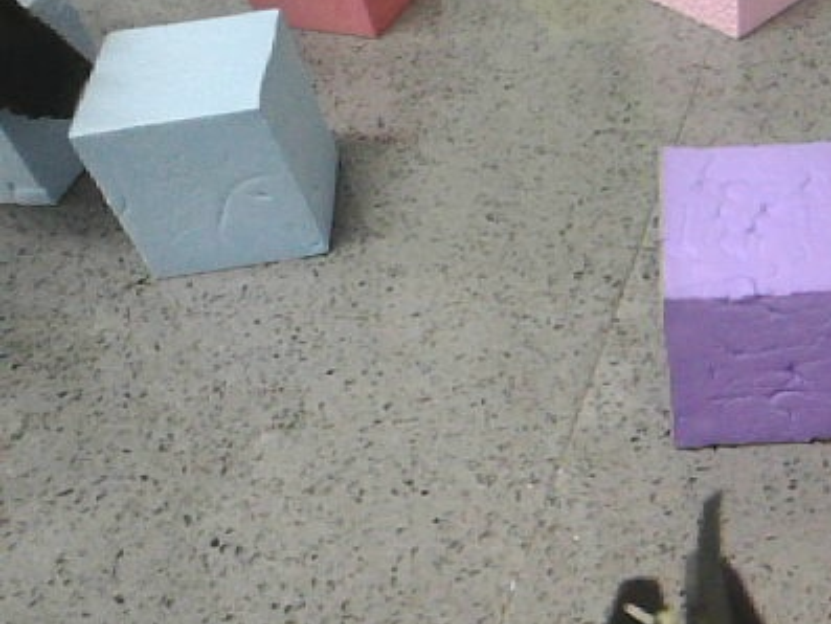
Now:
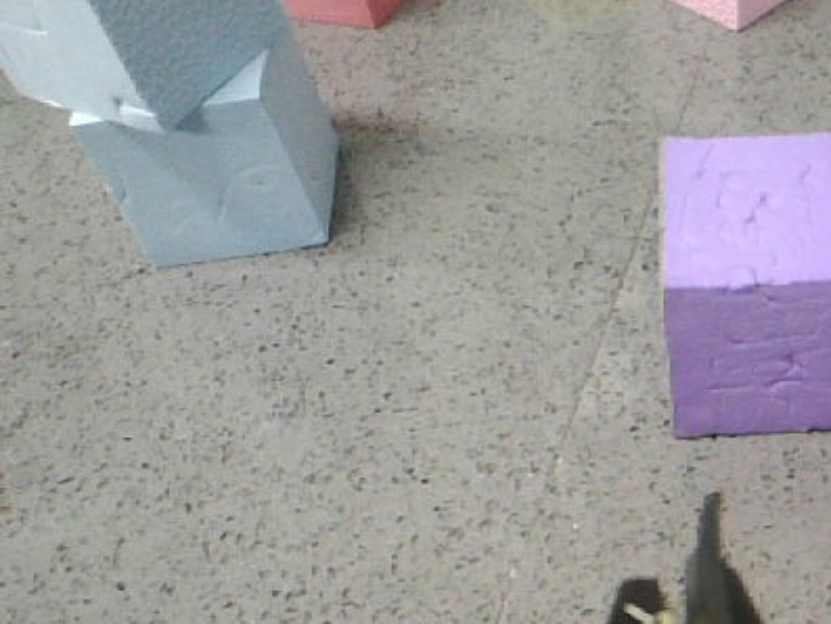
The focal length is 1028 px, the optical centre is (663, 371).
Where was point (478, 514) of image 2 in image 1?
[478, 525]
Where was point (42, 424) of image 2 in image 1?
[42, 435]
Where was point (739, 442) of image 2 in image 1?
[741, 453]
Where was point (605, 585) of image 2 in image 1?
[606, 597]
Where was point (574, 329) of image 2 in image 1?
[575, 339]
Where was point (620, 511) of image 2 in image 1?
[621, 523]
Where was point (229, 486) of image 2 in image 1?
[228, 498]
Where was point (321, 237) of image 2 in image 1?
[321, 247]
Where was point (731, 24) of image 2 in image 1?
[732, 32]
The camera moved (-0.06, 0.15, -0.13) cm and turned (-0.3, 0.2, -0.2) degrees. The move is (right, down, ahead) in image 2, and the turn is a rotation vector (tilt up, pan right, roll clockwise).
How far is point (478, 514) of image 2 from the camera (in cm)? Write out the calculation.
In image 1: (478, 525)
Lens distortion: small
Without the rotation = (478, 525) rotated by (0.3, -0.2, 0.2) degrees = (474, 519)
Shift in y = 519 − 514 = 5 px, too small to triangulate
Depth by eye ≈ 28.0 cm
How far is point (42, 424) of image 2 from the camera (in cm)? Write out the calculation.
In image 1: (42, 435)
Lens distortion: small
Without the rotation = (42, 435) rotated by (0.3, -0.2, 0.2) degrees = (37, 428)
Shift in x = 37 − 42 = -5 px, too small to triangulate
Depth by eye ≈ 31.3 cm
